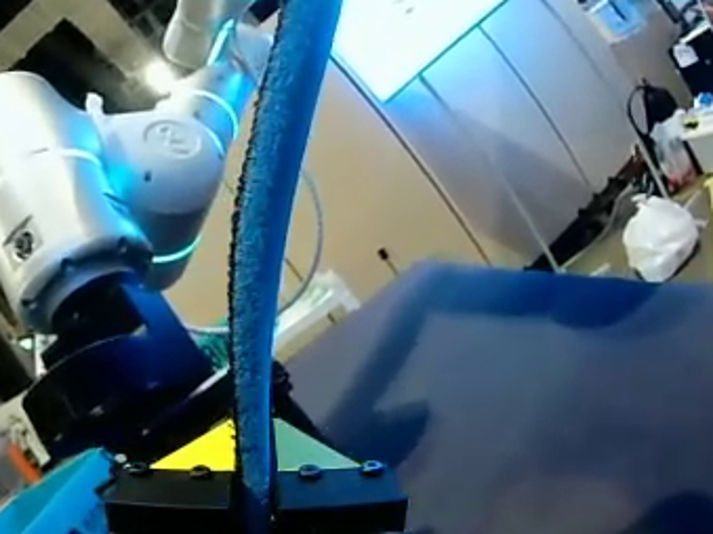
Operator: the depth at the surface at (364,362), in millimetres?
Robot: 673 millimetres
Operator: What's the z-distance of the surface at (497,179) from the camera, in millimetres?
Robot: 2137 millimetres
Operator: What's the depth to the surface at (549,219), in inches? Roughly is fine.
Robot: 89 inches
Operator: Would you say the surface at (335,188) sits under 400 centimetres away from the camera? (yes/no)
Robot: yes
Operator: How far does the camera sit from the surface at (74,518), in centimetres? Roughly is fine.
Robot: 40 centimetres
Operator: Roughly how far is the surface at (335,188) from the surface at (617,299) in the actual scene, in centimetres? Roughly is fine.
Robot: 180 centimetres
